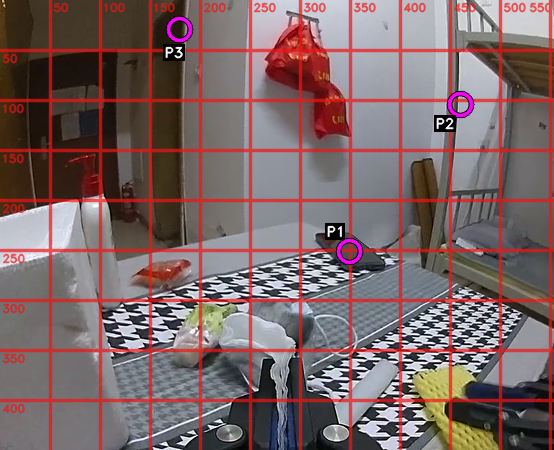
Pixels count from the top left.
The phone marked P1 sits 57 centimetres from the camera.
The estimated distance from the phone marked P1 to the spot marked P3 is 244 centimetres.
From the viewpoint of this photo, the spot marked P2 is 206 centimetres away.
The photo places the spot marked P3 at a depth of 218 centimetres.
